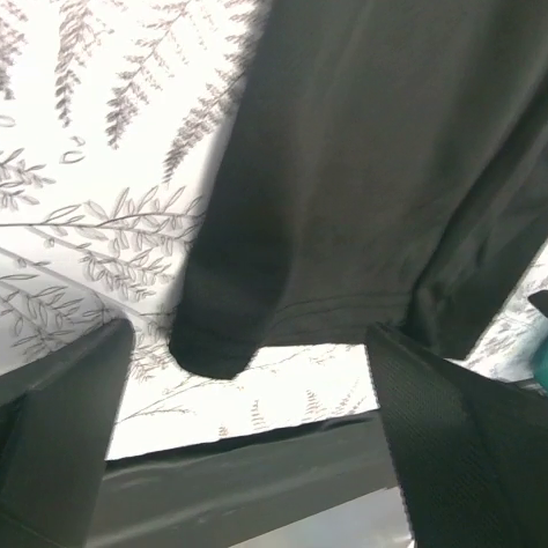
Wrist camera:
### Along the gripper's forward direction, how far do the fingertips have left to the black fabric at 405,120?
Estimated 2.3 inches.

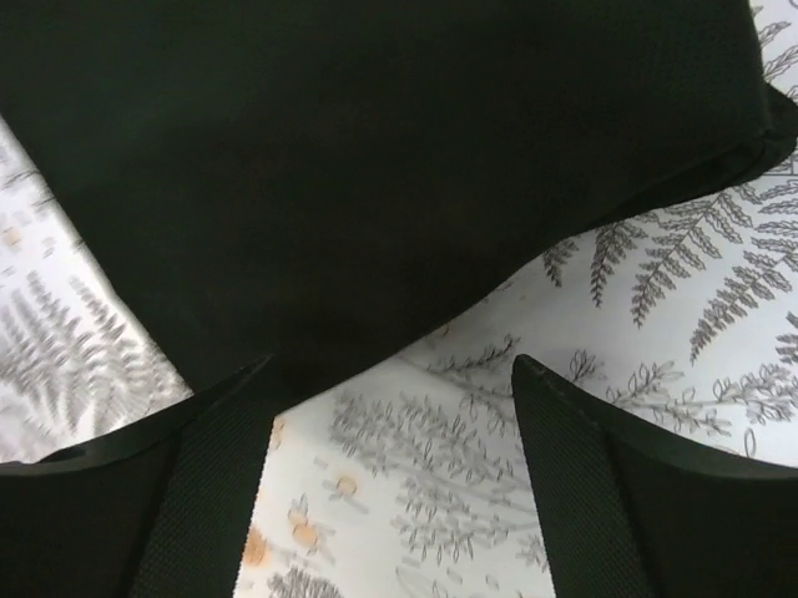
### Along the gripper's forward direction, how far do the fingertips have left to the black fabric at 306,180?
Estimated 2.1 inches.

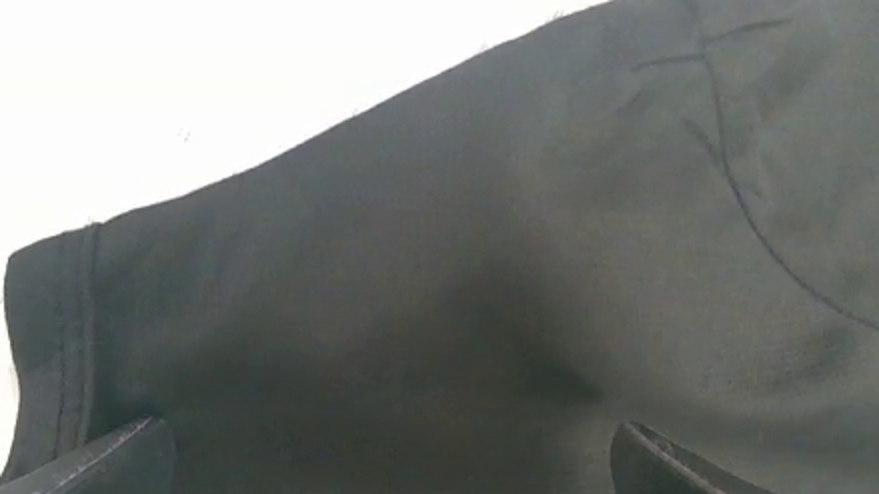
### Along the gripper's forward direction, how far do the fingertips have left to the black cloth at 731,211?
Estimated 1.9 inches.

